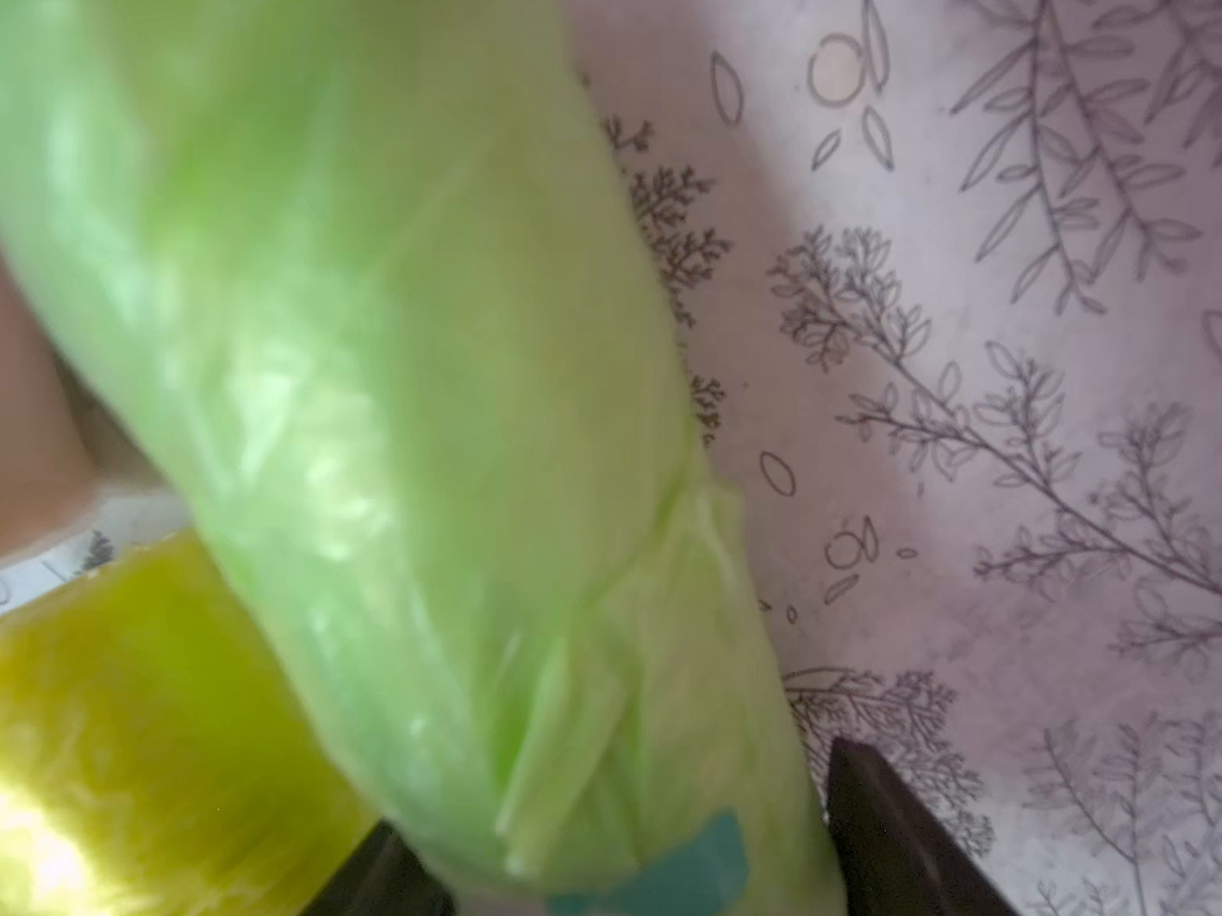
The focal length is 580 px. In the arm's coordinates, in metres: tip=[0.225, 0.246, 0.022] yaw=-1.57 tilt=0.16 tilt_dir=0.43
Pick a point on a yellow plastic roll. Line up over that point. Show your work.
Yellow plastic roll: pixel (90, 789)
Going straight down, the gripper lands at: (660, 708)
Error right in the picture ≈ -0.072 m
Error up in the picture ≈ 0.016 m, ignoring height (the point only appears below the landing spot because of the viewpoint)
Picture right, in the arm's axes = (cos(yaw), sin(yaw)) = (cos(-1.57), sin(-1.57)) = (0.001, -1.000)
Picture up, in the arm's axes = (-sin(yaw), cos(yaw)) = (1.000, 0.001)
Move = error right × picture right + error up × picture up = -0.072 × (0.001, -1.000) + 0.016 × (1.000, 0.001) = (0.016, 0.072) m
Goal = tip + move = (0.225, 0.246) + (0.016, 0.072) = (0.241, 0.318) m
Length of the move = √(0.016² + 0.072²) = 0.074 m
Lined up before moving (within 0.02 m)? 0.074 ≥ 0.02, so no
